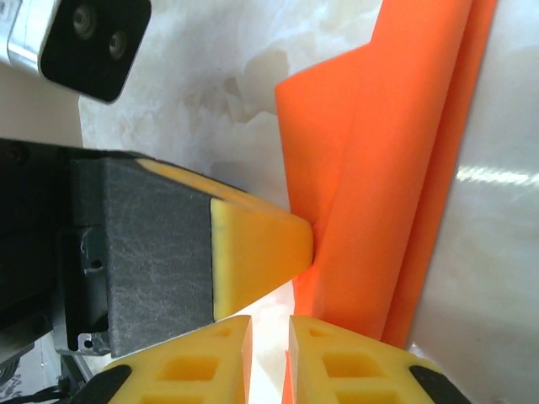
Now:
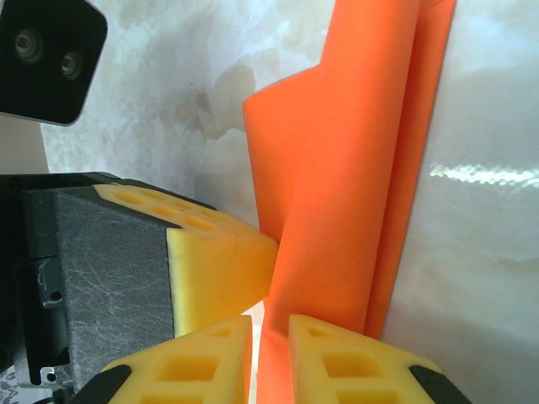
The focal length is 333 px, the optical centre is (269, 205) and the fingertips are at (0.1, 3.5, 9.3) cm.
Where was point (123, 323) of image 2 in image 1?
[163, 291]
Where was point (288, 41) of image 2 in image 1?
[325, 25]
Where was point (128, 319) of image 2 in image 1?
[168, 287]
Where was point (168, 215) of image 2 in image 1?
[208, 189]
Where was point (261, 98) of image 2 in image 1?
[297, 80]
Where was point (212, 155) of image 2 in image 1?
[240, 138]
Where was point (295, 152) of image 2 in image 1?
[330, 133]
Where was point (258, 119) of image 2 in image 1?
[293, 102]
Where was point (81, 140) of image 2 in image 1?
[96, 128]
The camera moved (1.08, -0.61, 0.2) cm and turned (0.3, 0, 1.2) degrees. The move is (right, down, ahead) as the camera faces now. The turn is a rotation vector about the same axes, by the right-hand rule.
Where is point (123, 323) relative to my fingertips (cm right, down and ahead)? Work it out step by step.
Match in image 1: (163, 291)
Lens distortion: small
With the camera's turn undone = (163, 291) rotated by (-0.3, 0, -1.2) degrees = (165, 295)
Parallax in x = 165 - 123 = 42 px
Pixels from centre = 165 - 269 = -104 px
Depth = (focal length * move right - pixels from centre * move ahead) / parallax = (333 * 1.08 - (-104) * 0.2) / 42 = (359.64 - (-20.8)) / 42 = 380.44 / 42 = 9.1 cm
Right of the camera = (x - centre x) * depth / focal length = (123 - 269) * 9.1 / 333 = -4.0 cm
Down from the camera = (y - centre y) * depth / focal length = (323 - 205) * 9.1 / 333 = 3.2 cm
From the fingertips = (right, down, depth) - fingertips = (-4.0, 3.2, 9.1) - (0.1, 3.5, 9.3) = (-4.1, -0.3, -0.2) cm
Between the fingers? maybe
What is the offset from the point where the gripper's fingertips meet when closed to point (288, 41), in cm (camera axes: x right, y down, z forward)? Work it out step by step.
Match in image 1: (325, 25)
Lens distortion: small
With the camera's turn undone = (325, 25) rotated by (-0.3, 0, -1.2) degrees = (321, 26)
Parallax in x = 321 - 288 = 33 px
Pixels from centre = 321 - 269 = 52 px
Depth = (focal length * move right - pixels from centre * move ahead) / parallax = (333 * 1.08 - 52 * 0.2) / 33 = (359.64 - 10.4) / 33 = 349.24 / 33 = 10.6 cm
Right of the camera = (x - centre x) * depth / focal length = (288 - 269) * 10.6 / 333 = 0.6 cm
Down from the camera = (y - centre y) * depth / focal length = (41 - 205) * 10.6 / 333 = -5.2 cm
From the fingertips = (right, down, depth) - fingertips = (0.6, -5.2, 10.6) - (0.1, 3.5, 9.3) = (0.5, -8.7, 1.3) cm
Between the fingers? no
